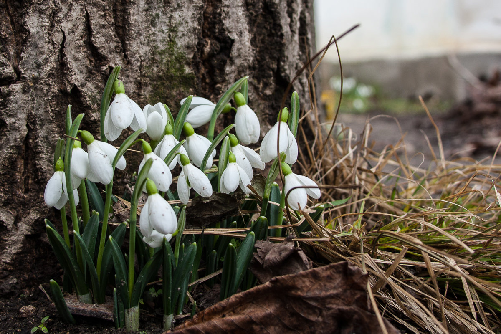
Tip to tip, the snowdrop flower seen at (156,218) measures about 3 centimetres.
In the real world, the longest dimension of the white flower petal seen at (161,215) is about 2 centimetres.
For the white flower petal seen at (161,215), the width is 1 centimetre.
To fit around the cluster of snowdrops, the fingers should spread 12 centimetres.
